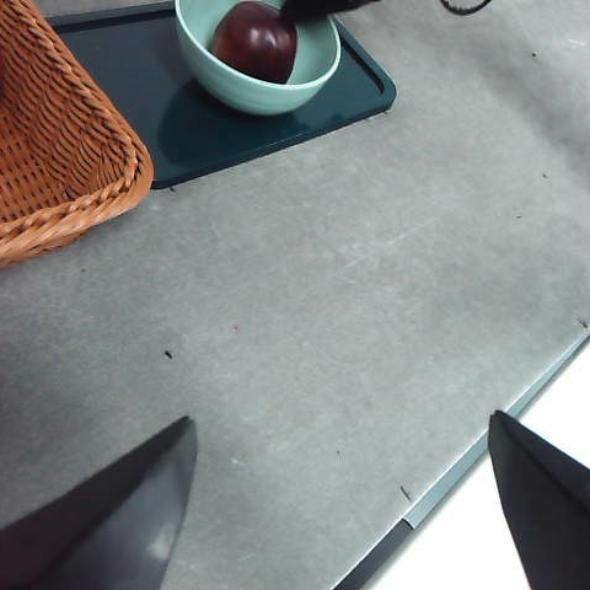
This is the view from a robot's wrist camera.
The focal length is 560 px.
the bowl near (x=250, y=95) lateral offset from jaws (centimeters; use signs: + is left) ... +6.7
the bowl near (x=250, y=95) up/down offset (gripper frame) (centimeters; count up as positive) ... +6.6
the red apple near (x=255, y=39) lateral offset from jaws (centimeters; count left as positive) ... +6.4
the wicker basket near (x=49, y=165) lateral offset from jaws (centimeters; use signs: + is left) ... +17.9
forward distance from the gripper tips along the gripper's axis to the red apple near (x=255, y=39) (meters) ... 0.324
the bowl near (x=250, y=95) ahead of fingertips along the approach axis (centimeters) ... 30.7
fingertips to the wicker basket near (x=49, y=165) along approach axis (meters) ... 0.241
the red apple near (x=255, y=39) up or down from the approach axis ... up
